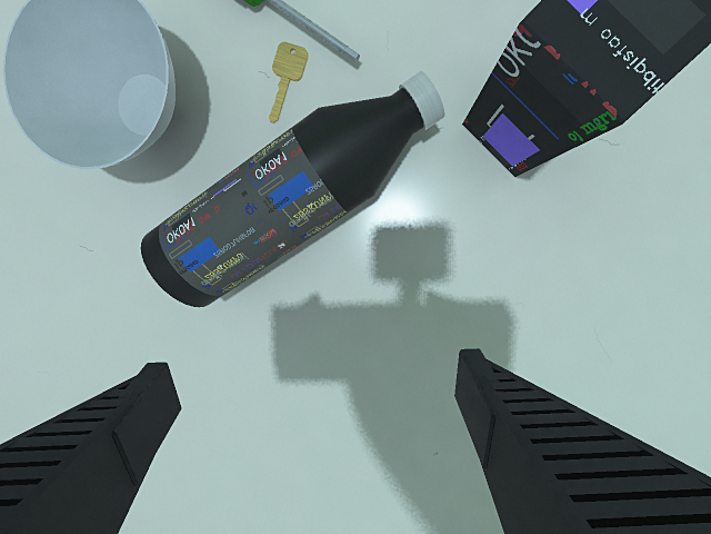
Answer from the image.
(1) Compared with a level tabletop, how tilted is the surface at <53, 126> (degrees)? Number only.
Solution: 59
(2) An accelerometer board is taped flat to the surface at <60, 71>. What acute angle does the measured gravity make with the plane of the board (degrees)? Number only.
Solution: 35
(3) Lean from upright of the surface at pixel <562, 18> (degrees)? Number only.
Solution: 90
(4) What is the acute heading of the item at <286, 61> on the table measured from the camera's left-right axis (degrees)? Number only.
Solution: 70
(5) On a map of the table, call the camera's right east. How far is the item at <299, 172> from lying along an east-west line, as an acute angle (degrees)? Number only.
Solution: 32
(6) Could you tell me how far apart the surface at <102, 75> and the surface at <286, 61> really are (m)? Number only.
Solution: 0.14
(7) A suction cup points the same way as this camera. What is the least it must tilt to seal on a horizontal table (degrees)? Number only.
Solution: 9
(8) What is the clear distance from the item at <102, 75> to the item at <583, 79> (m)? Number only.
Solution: 0.18
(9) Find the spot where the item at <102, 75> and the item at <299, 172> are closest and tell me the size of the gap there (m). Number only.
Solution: 0.04
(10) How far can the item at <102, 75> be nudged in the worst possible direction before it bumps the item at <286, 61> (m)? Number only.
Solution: 0.06
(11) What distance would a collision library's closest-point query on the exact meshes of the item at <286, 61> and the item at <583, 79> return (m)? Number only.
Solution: 0.12
